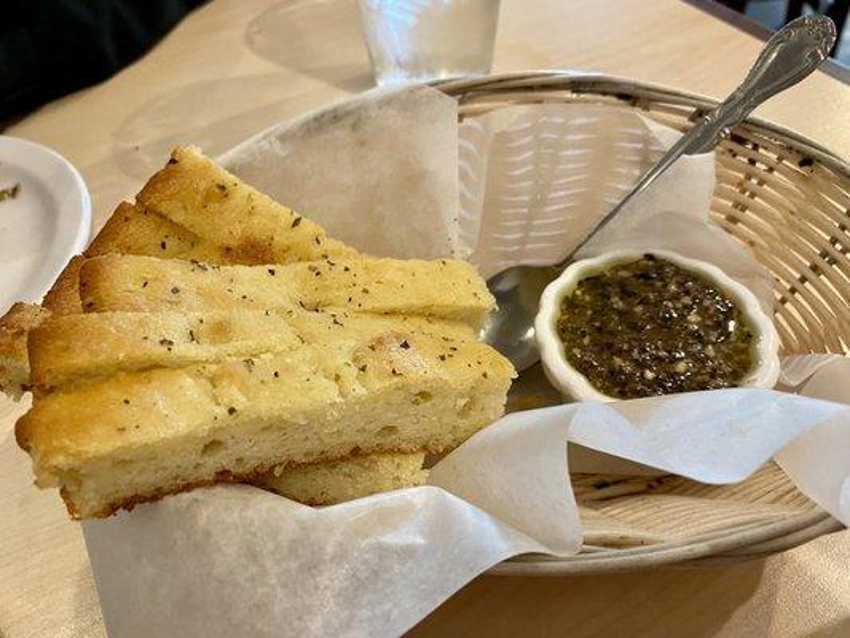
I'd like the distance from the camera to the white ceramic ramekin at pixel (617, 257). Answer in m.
0.424 meters
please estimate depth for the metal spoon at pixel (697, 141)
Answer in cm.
40.9 centimeters
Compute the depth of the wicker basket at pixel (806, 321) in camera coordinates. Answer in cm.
41.8 centimeters
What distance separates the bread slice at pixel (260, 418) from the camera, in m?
0.306 meters
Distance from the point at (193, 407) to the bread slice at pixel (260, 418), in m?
0.015 meters
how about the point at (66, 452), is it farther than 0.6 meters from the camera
nope
